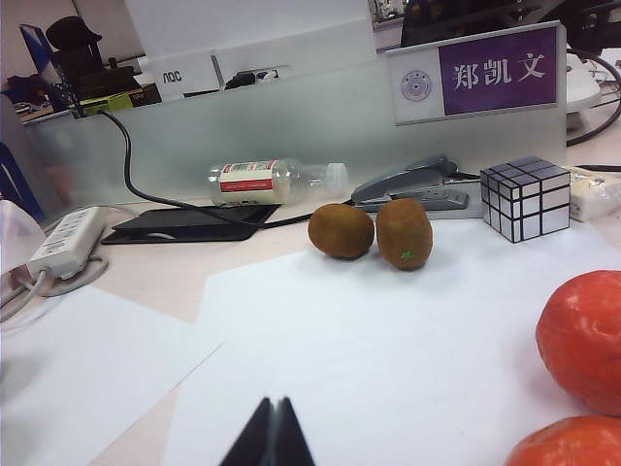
Seen from the camera, the silver mirrored cube located at (524, 197) lies at a depth of 15.7 inches.
Measured from the camera, the spot at pixel (187, 228) sits behind the spot at pixel (427, 55) by 4.4 inches.
The camera is separated from the grey stapler located at (412, 183) by 20.0 inches.
Relative to the camera, the spot at pixel (259, 410) sits at a depth of 12.3 inches.
As the crow flies, the grey stapler located at (412, 183) to the silver mirrored cube located at (524, 197) is 5.3 inches.
The estimated depth of the spot at pixel (201, 188) from the camera is 29.5 inches.
